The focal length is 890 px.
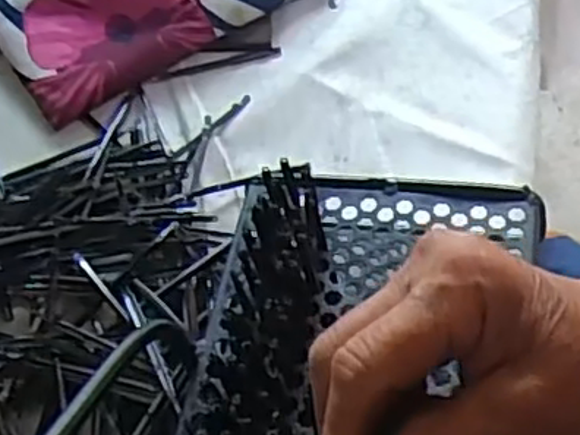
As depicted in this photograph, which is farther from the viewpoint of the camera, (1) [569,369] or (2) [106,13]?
(2) [106,13]

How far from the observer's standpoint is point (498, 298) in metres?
0.259

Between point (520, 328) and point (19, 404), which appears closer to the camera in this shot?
point (520, 328)

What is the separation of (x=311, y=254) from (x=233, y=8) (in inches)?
10.31

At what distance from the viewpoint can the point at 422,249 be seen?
28.6 centimetres

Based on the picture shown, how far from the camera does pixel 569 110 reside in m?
1.275

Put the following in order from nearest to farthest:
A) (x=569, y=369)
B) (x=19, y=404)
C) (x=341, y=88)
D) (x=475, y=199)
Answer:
(x=569, y=369)
(x=475, y=199)
(x=19, y=404)
(x=341, y=88)

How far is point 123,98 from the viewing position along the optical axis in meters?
0.606

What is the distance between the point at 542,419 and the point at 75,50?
1.469 ft

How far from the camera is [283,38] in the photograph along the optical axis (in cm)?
63.0

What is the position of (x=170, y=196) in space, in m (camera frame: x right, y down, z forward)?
(-0.072, -0.013, 0.544)

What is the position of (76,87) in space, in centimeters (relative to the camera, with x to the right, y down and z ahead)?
(-14.0, -8.6, 59.5)

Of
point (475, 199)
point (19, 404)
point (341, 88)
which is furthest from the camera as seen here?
point (341, 88)

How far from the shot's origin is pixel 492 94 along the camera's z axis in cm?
57.3

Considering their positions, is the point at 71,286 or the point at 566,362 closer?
the point at 566,362

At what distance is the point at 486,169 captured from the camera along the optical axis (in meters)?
0.538

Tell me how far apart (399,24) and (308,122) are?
0.110m

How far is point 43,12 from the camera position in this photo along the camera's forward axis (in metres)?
0.626

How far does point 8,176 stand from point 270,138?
16.8 cm

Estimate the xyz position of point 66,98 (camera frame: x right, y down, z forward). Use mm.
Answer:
(-146, -78, 592)

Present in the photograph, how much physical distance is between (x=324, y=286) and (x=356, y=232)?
0.115ft

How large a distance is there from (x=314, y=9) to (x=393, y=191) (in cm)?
25.2

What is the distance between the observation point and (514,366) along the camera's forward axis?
261mm
